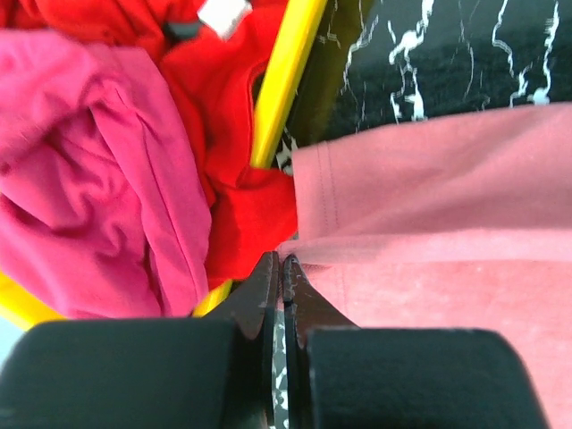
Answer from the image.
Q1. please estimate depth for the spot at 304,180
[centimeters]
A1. 21

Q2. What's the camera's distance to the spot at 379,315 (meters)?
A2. 0.23

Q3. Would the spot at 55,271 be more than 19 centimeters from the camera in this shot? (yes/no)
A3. no

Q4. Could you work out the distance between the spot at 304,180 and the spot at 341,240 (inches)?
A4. 2

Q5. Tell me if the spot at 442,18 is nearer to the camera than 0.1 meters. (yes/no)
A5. no

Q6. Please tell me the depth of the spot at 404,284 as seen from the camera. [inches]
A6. 9

